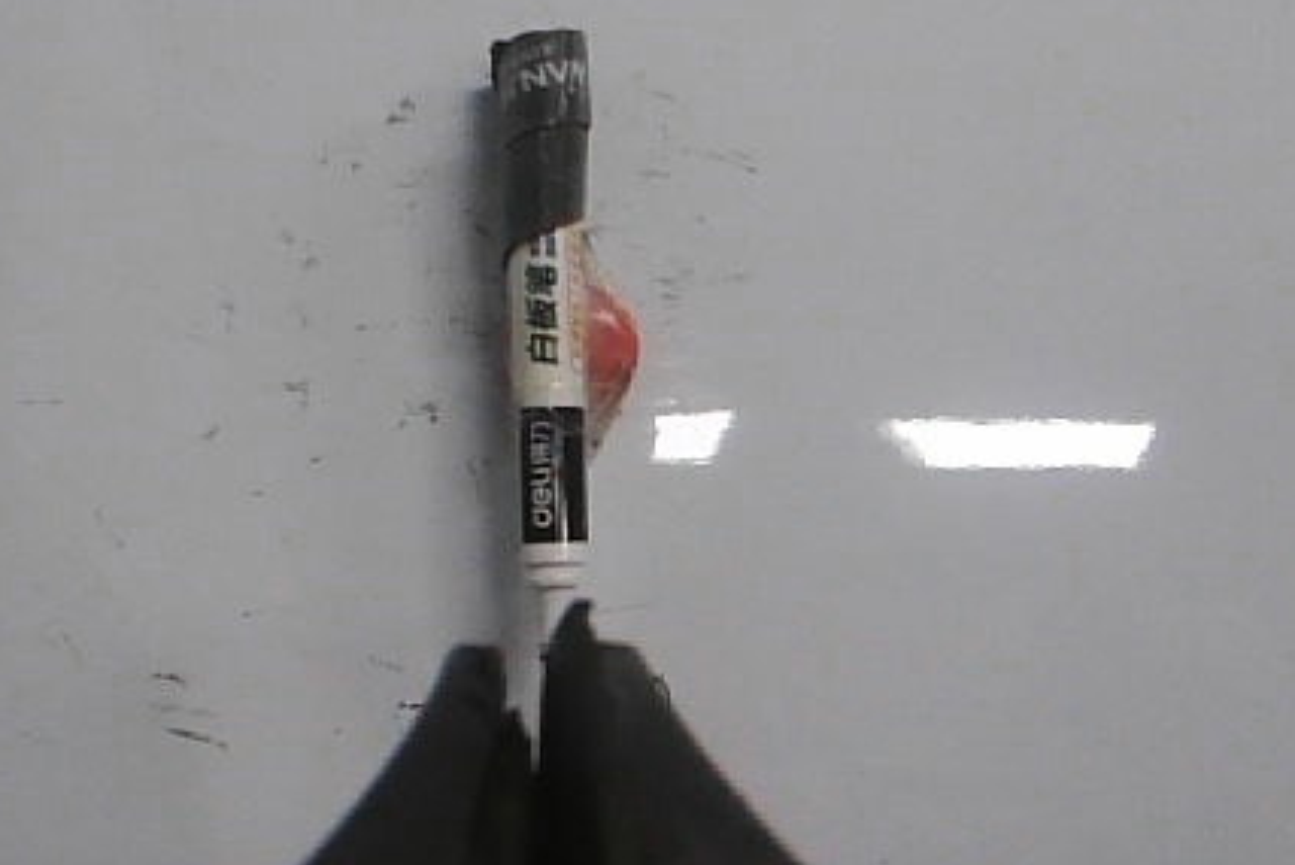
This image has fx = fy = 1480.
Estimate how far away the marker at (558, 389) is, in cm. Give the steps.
Physical size ≈ 11.7 cm
Edges: (538, 31), (570, 598)
Size in pixels = sqrt((570 - 538)^2 + (598 - 31)^2) = 568 px
Depth = focal length * physical size / size in pixels = 1480 * 11.7 / 568 = 30.5 cm
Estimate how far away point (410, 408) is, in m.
0.332
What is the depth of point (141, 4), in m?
0.342
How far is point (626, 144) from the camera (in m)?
0.336
